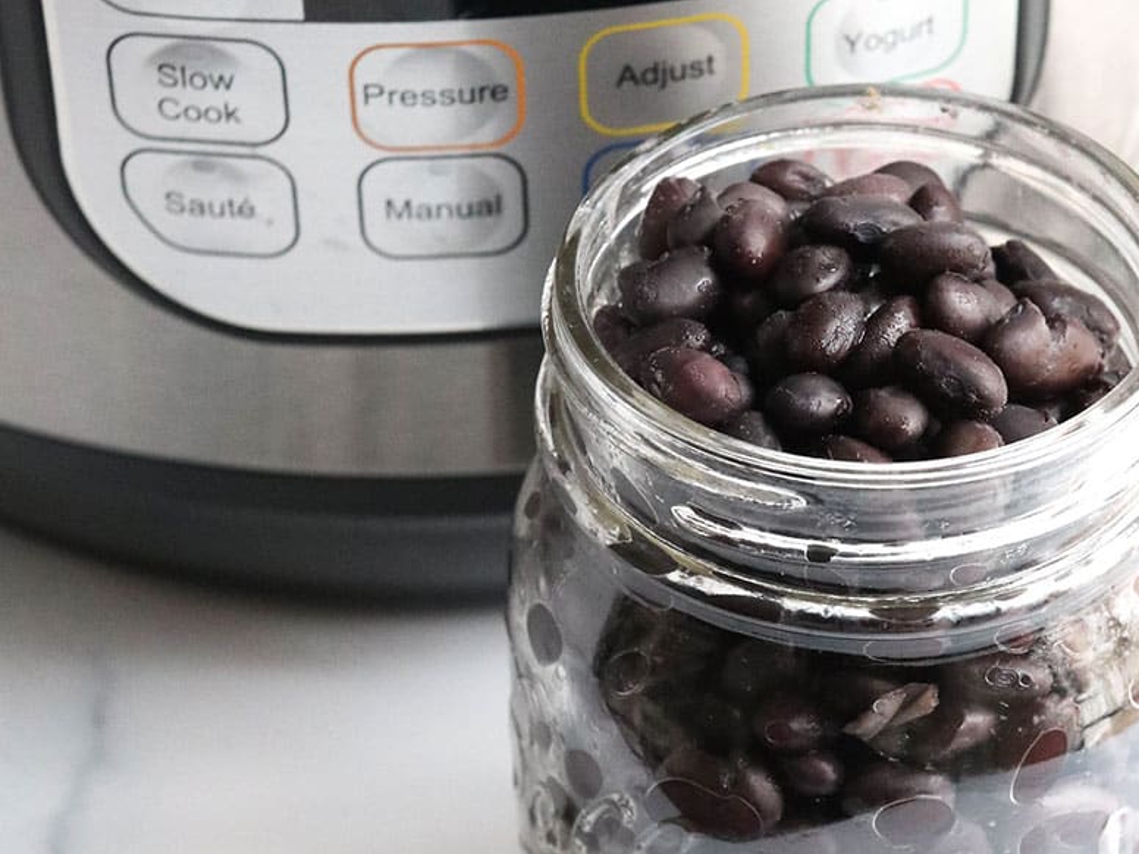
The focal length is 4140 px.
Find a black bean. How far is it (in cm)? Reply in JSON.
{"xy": [856, 220], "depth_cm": 47.0}
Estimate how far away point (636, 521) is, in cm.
46.4
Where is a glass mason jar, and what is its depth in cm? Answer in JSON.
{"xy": [940, 784], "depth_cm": 45.3}
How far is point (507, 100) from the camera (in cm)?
51.0
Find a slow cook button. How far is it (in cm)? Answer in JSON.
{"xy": [198, 90], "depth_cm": 50.3}
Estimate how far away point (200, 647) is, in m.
0.588
